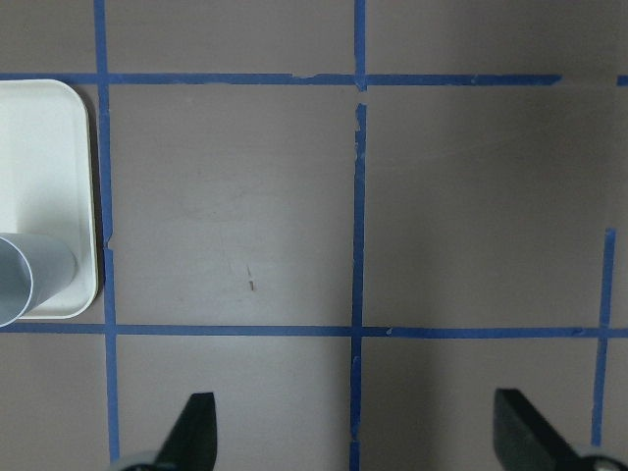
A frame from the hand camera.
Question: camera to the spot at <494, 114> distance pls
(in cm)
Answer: 42.4 cm.

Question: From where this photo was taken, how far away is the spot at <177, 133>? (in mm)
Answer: 429 mm.

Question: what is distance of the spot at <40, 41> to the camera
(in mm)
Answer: 421 mm.

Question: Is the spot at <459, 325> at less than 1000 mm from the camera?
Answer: Yes.

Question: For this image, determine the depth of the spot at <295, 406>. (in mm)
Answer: 456 mm.

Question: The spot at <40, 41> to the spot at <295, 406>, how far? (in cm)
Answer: 42.5 cm.

